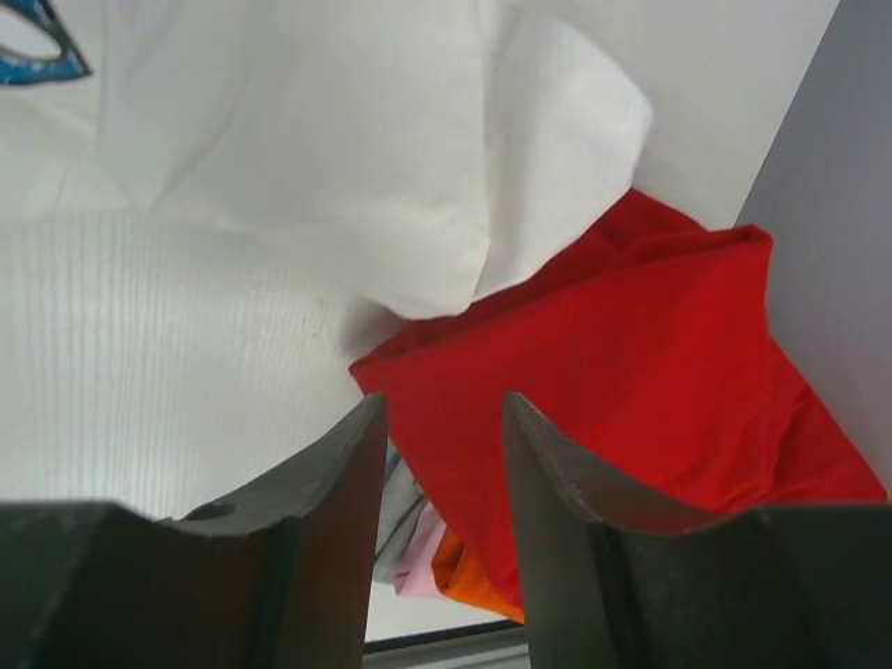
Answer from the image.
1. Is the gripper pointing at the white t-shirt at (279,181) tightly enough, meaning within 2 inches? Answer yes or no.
no
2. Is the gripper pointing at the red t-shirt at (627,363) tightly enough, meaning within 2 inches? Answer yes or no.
no
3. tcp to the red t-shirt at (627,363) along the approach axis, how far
around 5.6 centimetres
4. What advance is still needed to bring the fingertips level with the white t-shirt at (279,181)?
around 10.3 centimetres
